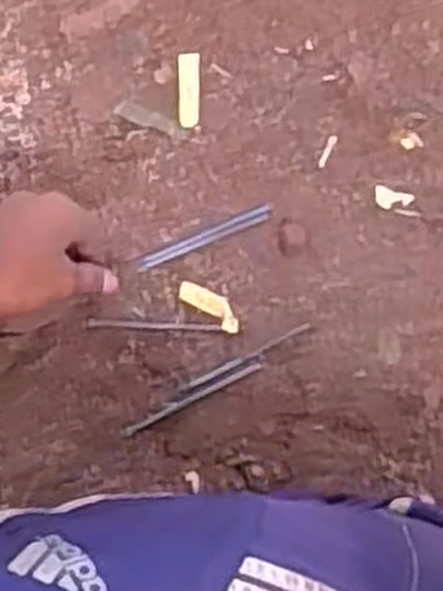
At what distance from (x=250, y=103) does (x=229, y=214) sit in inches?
3.62

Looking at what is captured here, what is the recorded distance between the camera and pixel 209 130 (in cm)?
74.1

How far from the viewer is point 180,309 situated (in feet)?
2.294

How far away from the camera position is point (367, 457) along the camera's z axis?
0.668 meters

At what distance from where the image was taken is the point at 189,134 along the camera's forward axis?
739 millimetres

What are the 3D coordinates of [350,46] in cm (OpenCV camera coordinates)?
(9.8, -18.7, 75.3)

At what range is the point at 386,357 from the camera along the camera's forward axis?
68.5 cm

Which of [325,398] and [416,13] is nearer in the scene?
[325,398]

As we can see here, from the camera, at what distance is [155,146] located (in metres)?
0.737

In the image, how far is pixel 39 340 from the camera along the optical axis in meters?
0.695

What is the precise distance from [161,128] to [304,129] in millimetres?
105

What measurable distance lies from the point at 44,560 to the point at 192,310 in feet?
0.979

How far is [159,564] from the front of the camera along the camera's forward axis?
0.431 m

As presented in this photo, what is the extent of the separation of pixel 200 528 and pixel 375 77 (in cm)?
41.5

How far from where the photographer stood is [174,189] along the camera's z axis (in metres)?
0.725

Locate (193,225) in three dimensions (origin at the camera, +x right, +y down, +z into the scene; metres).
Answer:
(-0.020, -0.050, 0.715)

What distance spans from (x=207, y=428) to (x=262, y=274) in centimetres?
11.2

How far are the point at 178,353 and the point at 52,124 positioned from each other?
0.660ft

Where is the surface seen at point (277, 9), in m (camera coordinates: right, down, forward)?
(0.043, -0.219, 0.764)
